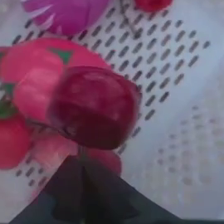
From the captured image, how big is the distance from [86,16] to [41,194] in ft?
0.350

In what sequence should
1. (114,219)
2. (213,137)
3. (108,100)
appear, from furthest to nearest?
(213,137) → (108,100) → (114,219)

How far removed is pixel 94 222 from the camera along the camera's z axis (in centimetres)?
8.0

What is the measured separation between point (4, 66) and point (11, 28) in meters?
0.057

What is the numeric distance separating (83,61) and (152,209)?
83 millimetres

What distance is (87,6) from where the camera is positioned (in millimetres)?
143

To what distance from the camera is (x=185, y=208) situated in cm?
13.0

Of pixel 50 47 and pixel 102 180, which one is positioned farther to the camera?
pixel 50 47

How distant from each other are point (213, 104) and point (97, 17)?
8.1 cm

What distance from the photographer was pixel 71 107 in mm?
110

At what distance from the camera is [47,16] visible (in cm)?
14.0

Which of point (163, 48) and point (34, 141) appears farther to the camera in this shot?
point (163, 48)

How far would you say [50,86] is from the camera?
0.122 m

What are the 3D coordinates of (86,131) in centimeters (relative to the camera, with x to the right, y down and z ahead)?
(-1.1, 0.8, 11.2)

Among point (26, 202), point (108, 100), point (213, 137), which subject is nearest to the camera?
point (108, 100)

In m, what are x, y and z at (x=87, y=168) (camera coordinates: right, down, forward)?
(-0.008, 0.019, 0.091)

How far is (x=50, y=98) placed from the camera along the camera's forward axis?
121 mm

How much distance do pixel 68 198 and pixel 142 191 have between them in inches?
4.13

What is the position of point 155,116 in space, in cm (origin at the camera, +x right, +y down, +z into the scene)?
(2.7, 0.3, 18.5)

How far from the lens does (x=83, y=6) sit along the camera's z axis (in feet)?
0.466

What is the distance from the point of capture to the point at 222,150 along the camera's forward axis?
13.5 centimetres

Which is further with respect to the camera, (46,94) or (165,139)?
(165,139)

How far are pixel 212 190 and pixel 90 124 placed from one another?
0.060 metres
